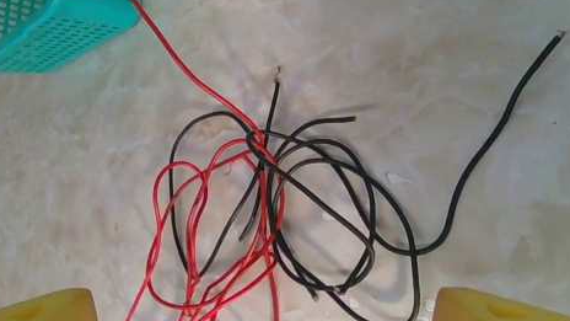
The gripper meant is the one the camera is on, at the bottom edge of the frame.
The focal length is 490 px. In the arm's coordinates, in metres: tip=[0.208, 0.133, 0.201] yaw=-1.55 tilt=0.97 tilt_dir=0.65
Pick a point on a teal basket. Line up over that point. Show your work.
Teal basket: pixel (22, 43)
Going straight down, the gripper lands at: (518, 283)
Gap right in the picture ≈ -0.368 m
Gap up in the picture ≈ 0.211 m
Picture right, in the arm's axes = (cos(yaw), sin(yaw)) = (cos(-1.55), sin(-1.55)) = (0.021, -1.000)
Picture up, in the arm's axes = (-sin(yaw), cos(yaw)) = (1.000, 0.021)
Move = gap right · picture right + gap up · picture up = -0.368 · (0.021, -1.000) + 0.211 · (1.000, 0.021) = (0.203, 0.372) m
New position = tip + move = (0.208, 0.133) + (0.203, 0.372) = (0.411, 0.505) m
Length of the move = √(0.203² + 0.372²) = 0.424 m
Lined up to begin with (within 0.02 m)? 0.424 ≥ 0.02, so no
